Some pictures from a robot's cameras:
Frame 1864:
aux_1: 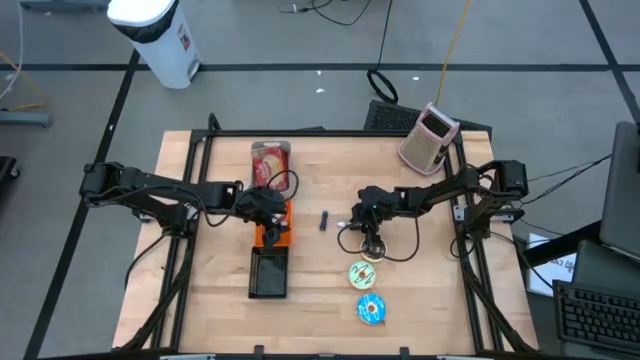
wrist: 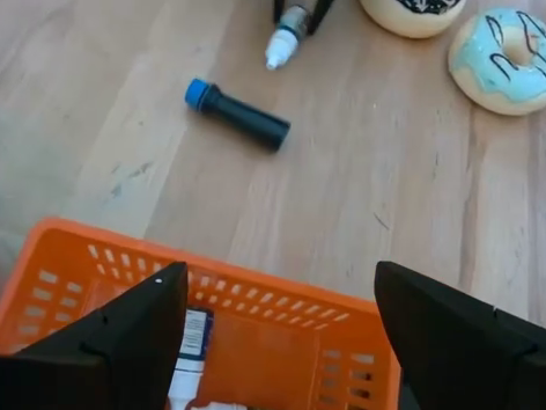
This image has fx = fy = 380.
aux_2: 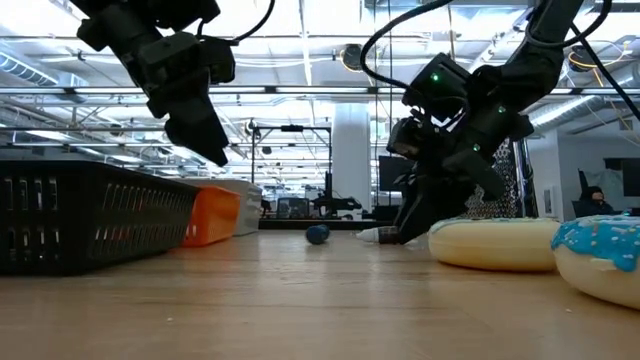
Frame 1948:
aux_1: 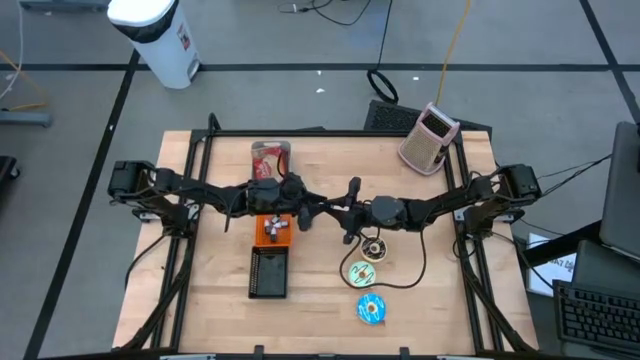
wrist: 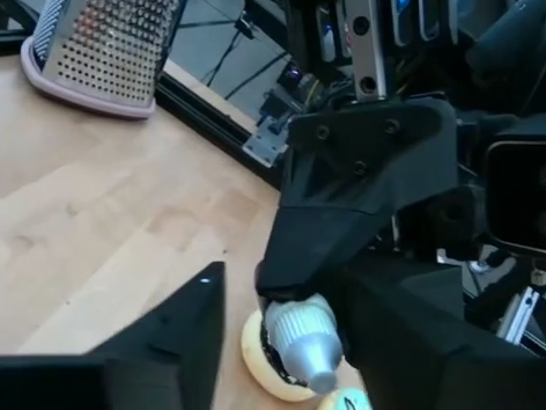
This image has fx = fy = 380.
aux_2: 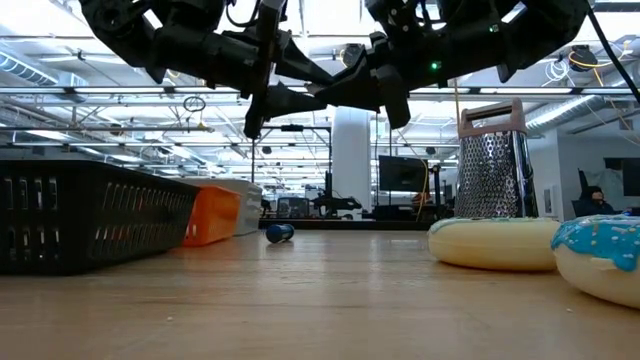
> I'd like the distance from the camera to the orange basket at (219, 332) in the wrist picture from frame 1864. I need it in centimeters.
19.3
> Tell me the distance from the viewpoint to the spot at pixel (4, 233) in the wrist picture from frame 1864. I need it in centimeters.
18.4
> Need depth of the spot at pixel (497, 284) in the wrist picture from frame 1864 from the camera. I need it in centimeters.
24.2
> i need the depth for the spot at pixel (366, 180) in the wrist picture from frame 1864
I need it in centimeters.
24.5
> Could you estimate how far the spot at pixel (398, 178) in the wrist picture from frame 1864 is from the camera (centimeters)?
25.1
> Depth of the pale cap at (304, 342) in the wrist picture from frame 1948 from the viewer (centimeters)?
9.2
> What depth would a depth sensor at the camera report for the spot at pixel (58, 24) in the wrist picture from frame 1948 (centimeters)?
36.0
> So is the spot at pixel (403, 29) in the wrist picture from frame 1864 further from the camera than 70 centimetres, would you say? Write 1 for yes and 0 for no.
0
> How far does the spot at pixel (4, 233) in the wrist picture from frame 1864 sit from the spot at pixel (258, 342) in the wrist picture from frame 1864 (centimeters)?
14.5
